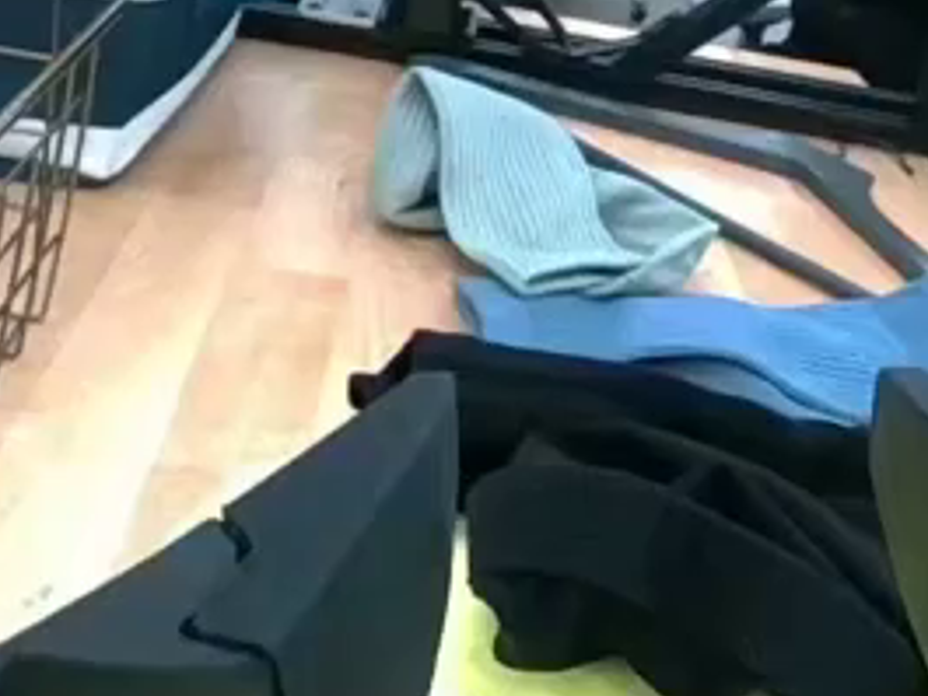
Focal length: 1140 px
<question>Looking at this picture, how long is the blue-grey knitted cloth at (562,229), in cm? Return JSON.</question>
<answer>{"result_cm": 15.9}</answer>
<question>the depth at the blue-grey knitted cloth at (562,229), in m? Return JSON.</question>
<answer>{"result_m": 0.516}</answer>
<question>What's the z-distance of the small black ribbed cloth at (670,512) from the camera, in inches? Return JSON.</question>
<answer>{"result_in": 8.5}</answer>
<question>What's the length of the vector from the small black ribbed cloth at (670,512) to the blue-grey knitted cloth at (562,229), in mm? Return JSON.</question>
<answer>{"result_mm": 306}</answer>
